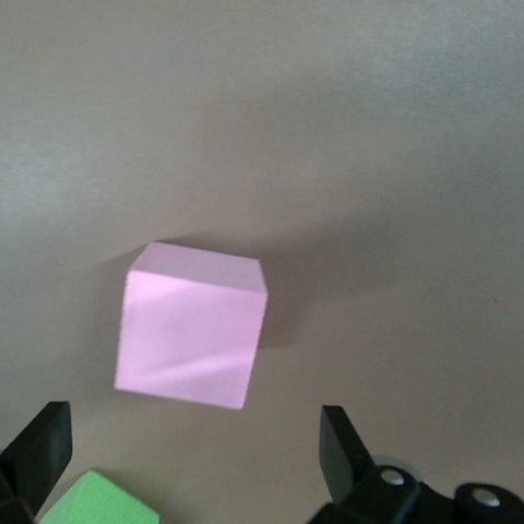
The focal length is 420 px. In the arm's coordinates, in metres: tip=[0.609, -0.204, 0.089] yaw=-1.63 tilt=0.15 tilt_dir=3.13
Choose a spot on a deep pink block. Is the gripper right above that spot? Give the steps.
Deep pink block: pixel (193, 308)
Going straight down, the gripper lands at: (199, 384)
Error right in the image: about -0.002 m
Error up in the image: about 0.038 m
Image right, in the arm's axes = (cos(yaw), sin(yaw)) = (cos(-1.63), sin(-1.63)) = (-0.059, -0.998)
Image up, in the arm's axes = (-sin(yaw), cos(yaw)) = (0.998, -0.059)
Move = error right * image right + error up * image up = -0.002 * (-0.059, -0.998) + 0.038 * (0.998, -0.059) = (0.038, 0.000) m
New position = tip + move = (0.609, -0.204) + (0.038, 0.000) = (0.647, -0.204) m
Distance to move = sqrt(0.038^2 + 0.000^2) = 0.038 m
Lined up (within 0.02 m)? 0.038 >= 0.02, so no
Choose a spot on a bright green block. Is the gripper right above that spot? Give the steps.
Bright green block: pixel (94, 501)
Going straight down, the gripper lands at: (199, 384)
Error right in the image: about -0.072 m
Error up in the image: about -0.105 m
Image right, in the arm's axes = (cos(yaw), sin(yaw)) = (cos(-1.63), sin(-1.63)) = (-0.059, -0.998)
Image up, in the arm's axes = (-sin(yaw), cos(yaw)) = (0.998, -0.059)
Move = error right * image right + error up * image up = -0.072 * (-0.059, -0.998) + (-0.105) * (0.998, -0.059) = (-0.101, 0.078) m
New position = tip + move = (0.609, -0.204) + (-0.101, 0.078) = (0.508, -0.126) m
Distance to move = sqrt((-0.101)^2 + 0.078^2) = 0.128 m
Lined up (within 0.02 m)? 0.128 >= 0.02, so no
